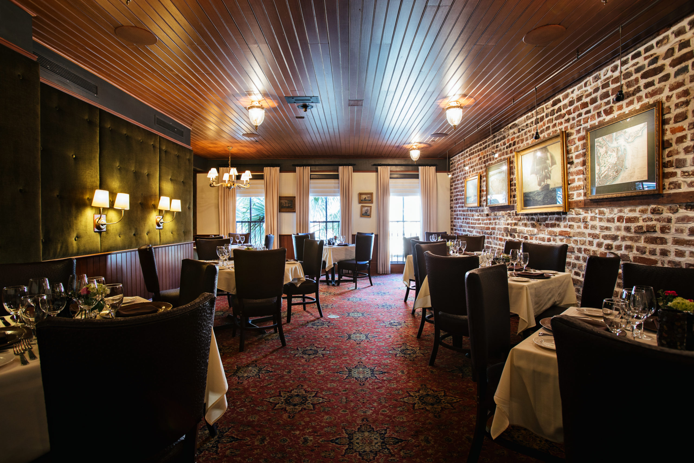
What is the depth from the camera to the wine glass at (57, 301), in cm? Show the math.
Opposite edges: (52, 283), (56, 315)
Actual size across the view ≈ 14.0 cm
Apparent size = √((56 - 52)² + (315 - 283)²) = 32 px
Focal length ≈ 320 px
Distance from the camera = focal length × actual size / apparent size = 320 × 14.0 / 32 = 140.0 cm
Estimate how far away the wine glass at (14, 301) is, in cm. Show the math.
Opposite edges: (20, 285), (16, 322)
Actual size across the view ≈ 15.9 cm
Apparent size = √((20 - 16)² + (322 - 285)²) = 37 px
Distance from the camera = focal length × actual size / apparent size = 320 × 15.9 / 37 = 137.5 cm
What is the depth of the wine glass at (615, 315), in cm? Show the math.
Opposite edges: (616, 298), (616, 335)
Actual size across the view ≈ 14.7 cm
Apparent size = 335 - 298 = 37 px
Distance from the camera = focal length × actual size / apparent size = 320 × 14.7 / 37 = 127.1 cm
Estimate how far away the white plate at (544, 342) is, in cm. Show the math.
Opposite edges: (533, 339), (554, 343)
Actual size across the view ≈ 9.4 cm
Apparent size = √((554 - 533)² + (343 - 339)²) = 21 px
Distance from the camera = focal length × actual size / apparent size = 320 × 9.4 / 21 = 143.2 cm
